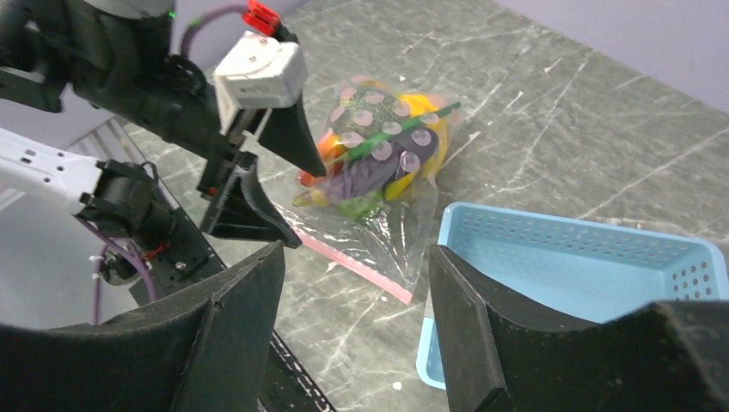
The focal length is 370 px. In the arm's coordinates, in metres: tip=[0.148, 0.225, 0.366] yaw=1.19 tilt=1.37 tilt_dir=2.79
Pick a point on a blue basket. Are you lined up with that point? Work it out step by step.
Blue basket: at (559, 249)
Where the gripper would land if lowered straight down: (409, 355)
Error right in the picture ≈ 0.202 m
Error up in the picture ≈ 0.125 m
Picture right, in the arm's axes = (cos(yaw), sin(yaw)) = (cos(1.19), sin(1.19)) = (0.372, 0.928)
Picture up, in the arm's axes = (-sin(yaw), cos(yaw)) = (-0.928, 0.372)
Move = error right × picture right + error up × picture up = 0.202 × (0.372, 0.928) + 0.125 × (-0.928, 0.372) = (-0.041, 0.234) m
Goal = tip + move = (0.148, 0.225) + (-0.041, 0.234) = (0.107, 0.459) m
Distance to move = √((-0.041)² + 0.234²) = 0.238 m
Lined up (within 0.02 m)? 0.238 ≥ 0.02, so no
